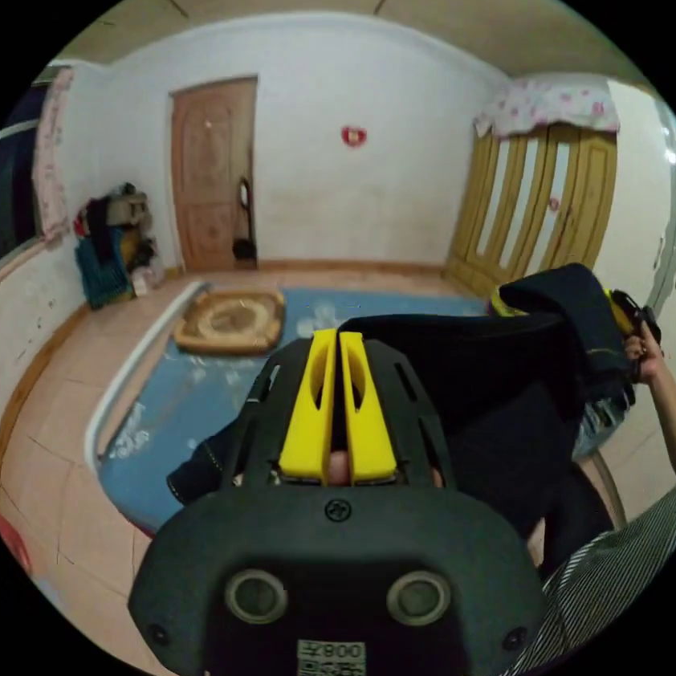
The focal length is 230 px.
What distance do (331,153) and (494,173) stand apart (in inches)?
84.88

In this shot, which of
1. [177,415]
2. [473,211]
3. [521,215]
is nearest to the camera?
[177,415]

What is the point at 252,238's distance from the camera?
2.893 metres

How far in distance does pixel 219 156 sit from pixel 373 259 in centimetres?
263.6

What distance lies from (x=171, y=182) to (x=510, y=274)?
4607 mm

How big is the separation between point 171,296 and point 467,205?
4.411 metres

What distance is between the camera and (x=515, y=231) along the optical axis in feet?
6.539

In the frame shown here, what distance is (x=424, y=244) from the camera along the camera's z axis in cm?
316.4

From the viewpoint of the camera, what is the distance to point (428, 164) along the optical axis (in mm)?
2427

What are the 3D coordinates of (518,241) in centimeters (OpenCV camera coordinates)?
(206.5, -111.4, 196.7)

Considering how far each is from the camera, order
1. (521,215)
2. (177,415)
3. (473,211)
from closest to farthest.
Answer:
1. (177,415)
2. (521,215)
3. (473,211)

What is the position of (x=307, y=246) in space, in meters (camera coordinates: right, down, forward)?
(-0.438, -1.297, 3.061)

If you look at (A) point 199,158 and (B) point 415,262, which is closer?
(A) point 199,158

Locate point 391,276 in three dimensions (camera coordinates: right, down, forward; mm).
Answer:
(803, -925, 3283)

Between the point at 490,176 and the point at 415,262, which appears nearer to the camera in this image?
the point at 490,176

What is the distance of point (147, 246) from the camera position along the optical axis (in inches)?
97.68

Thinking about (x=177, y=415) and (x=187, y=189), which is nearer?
(x=177, y=415)

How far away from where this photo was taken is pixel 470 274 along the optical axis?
2886 millimetres

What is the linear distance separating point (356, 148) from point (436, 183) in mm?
1212

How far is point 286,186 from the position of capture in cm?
252.8

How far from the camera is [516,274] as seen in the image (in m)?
2.070

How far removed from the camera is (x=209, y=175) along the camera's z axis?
7.444 feet

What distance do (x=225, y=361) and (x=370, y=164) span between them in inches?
116.88
